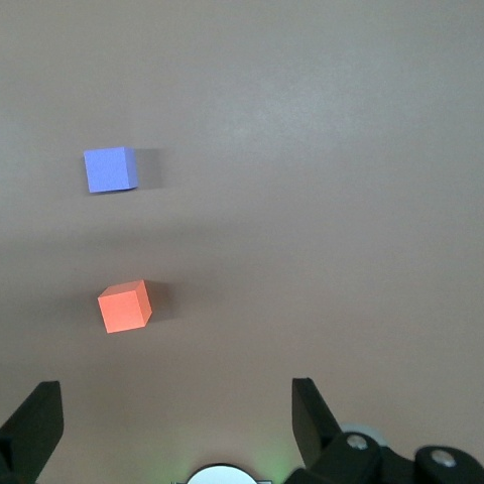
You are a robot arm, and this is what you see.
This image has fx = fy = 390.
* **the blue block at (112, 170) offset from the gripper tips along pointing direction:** 413 mm.
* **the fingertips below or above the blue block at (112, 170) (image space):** Below.
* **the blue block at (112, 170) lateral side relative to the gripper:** Left.
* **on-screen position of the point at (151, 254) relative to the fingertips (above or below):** Above.
